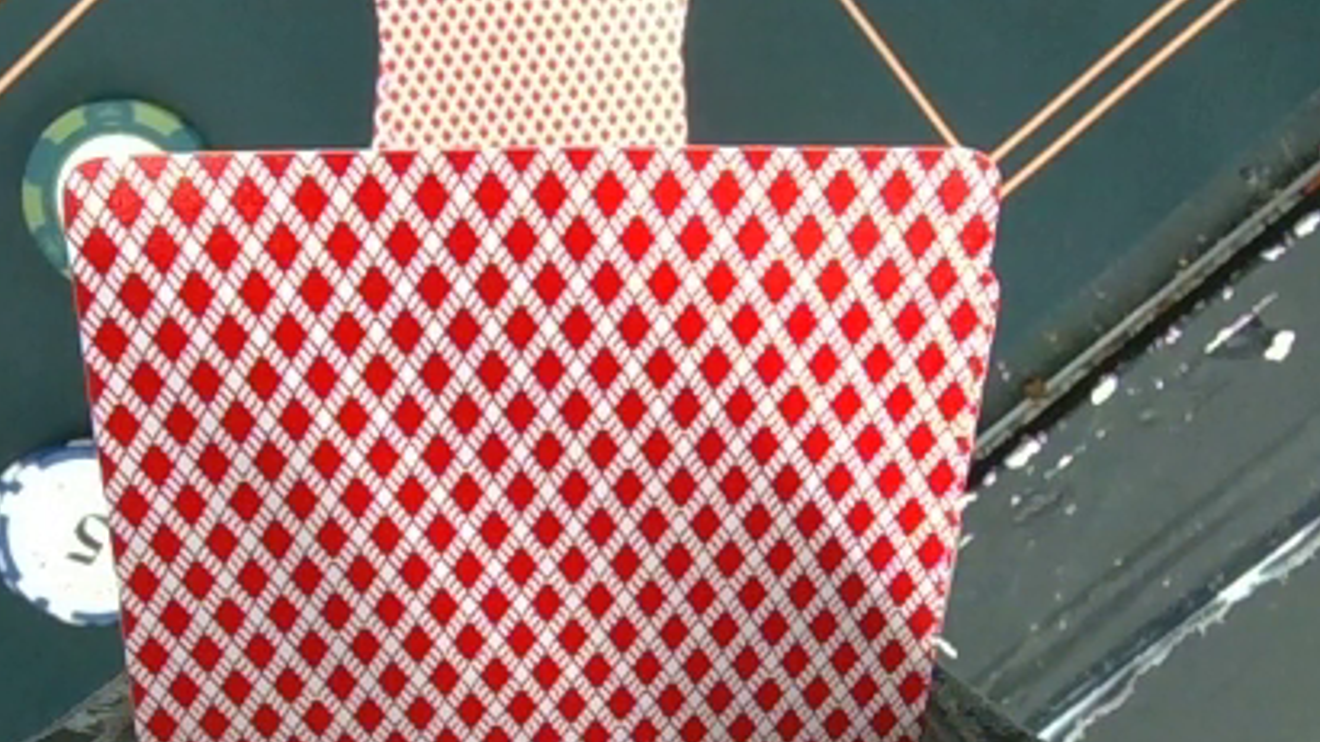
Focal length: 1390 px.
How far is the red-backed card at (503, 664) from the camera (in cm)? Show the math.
Actual size ≈ 6.2 cm
Edge pixels: (133, 682), (928, 644)
Size in pixels = √((928 − 133)² + (682 − 644)²) = 796 px
Distance = focal length × actual size / size in pixels = 1390 × 6.2 / 796 = 10.8 cm
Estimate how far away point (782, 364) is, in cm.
10.0
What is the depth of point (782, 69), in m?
0.297
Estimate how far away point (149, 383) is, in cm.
9.6
